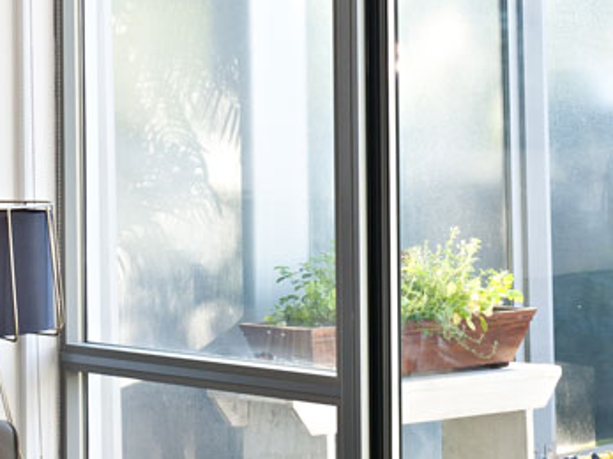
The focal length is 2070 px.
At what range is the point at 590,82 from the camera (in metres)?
3.40

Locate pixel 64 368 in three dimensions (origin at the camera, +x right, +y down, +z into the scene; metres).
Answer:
(-0.52, 0.30, 4.41)

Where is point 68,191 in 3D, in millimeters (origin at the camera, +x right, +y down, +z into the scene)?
(-508, -80, 4388)

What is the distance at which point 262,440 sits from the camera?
400 cm

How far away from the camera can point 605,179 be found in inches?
134

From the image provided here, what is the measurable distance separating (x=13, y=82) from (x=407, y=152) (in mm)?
1065

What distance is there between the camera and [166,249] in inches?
165

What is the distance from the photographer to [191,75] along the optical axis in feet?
13.5

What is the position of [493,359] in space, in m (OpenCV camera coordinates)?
(0.32, 0.22, 3.58)

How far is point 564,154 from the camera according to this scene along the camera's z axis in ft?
11.3

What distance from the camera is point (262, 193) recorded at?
4.00 m

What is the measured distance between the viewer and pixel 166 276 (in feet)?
13.8

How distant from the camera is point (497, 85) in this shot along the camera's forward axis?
354 centimetres
